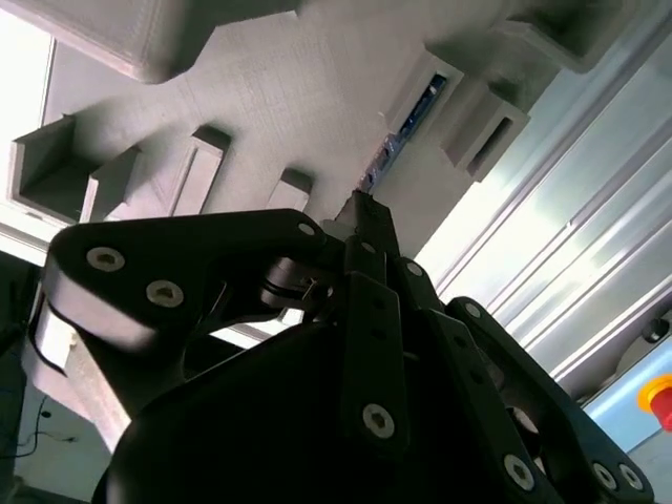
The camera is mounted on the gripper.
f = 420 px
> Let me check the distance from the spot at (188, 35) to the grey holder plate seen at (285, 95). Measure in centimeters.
13.9 cm
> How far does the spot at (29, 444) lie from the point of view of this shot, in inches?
62.9 in
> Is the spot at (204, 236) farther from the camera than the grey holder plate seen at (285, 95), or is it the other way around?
the grey holder plate seen at (285, 95)
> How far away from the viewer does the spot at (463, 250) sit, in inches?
9.7 in
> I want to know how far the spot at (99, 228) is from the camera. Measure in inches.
3.3 in
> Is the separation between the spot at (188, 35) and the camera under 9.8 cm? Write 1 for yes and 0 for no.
1
